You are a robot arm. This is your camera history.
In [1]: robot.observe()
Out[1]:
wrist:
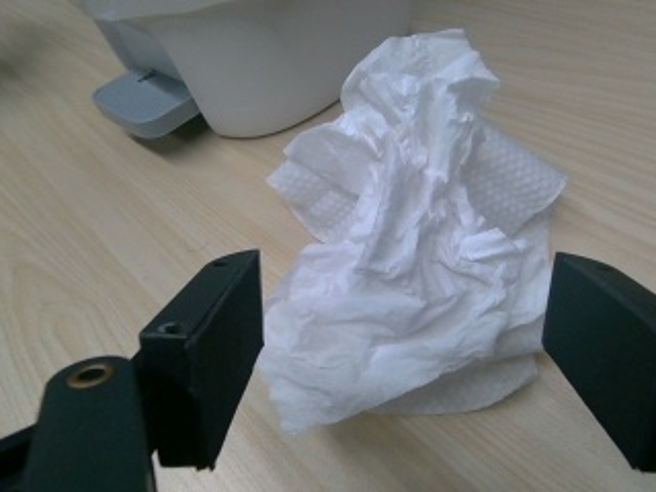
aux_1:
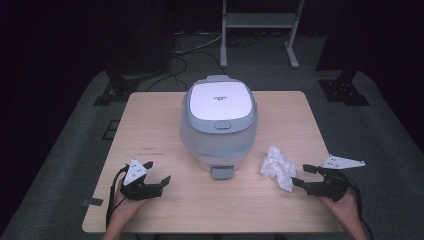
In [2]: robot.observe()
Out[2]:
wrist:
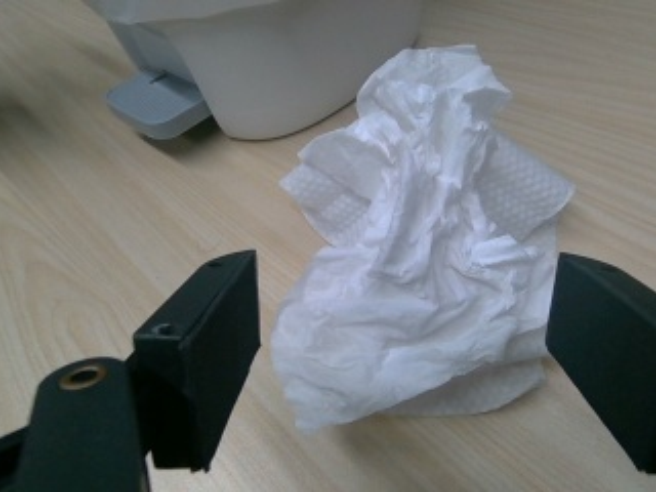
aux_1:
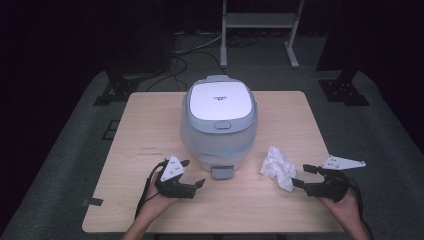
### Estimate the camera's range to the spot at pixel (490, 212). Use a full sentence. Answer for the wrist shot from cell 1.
The image puts the spot at pixel (490, 212) at a depth of 17.6 cm.

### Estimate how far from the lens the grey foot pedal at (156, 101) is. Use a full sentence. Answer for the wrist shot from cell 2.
Looking through the camera, the grey foot pedal at (156, 101) is about 26.1 cm away.

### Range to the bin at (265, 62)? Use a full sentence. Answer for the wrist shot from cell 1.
The distance between the lens and the bin at (265, 62) is 22.8 cm.

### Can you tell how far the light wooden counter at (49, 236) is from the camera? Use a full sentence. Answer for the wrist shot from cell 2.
The depth at the light wooden counter at (49, 236) is 25.1 cm.

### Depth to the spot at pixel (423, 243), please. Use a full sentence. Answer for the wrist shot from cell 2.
The depth of the spot at pixel (423, 243) is 14.7 cm.

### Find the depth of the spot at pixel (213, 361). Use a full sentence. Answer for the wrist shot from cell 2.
The spot at pixel (213, 361) sits 7.7 cm from the camera.

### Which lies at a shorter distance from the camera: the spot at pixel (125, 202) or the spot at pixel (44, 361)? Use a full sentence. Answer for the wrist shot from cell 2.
The spot at pixel (125, 202) and the spot at pixel (44, 361) differ in depth, and the closer of them is the spot at pixel (44, 361).

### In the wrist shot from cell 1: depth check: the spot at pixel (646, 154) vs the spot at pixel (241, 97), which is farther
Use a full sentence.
Of the pair the spot at pixel (646, 154) and the spot at pixel (241, 97), the one farther out is the spot at pixel (241, 97).

